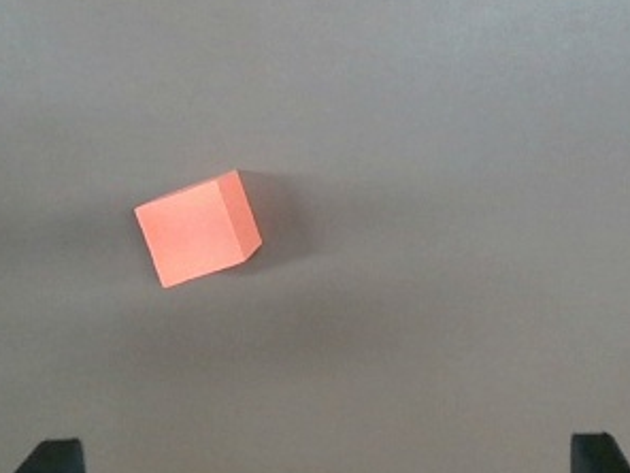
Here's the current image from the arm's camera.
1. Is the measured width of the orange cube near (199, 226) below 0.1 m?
yes
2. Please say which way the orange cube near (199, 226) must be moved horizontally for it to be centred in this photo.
right
